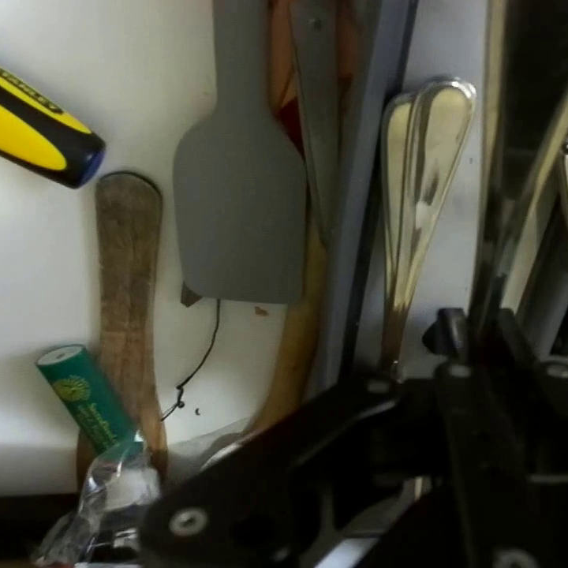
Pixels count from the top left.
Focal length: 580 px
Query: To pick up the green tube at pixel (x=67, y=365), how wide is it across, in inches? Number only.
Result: 0.9
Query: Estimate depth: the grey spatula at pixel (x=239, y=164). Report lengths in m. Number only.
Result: 0.231
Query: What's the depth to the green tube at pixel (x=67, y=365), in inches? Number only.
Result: 10.6
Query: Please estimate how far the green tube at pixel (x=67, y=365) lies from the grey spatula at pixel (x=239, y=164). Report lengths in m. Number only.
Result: 0.130
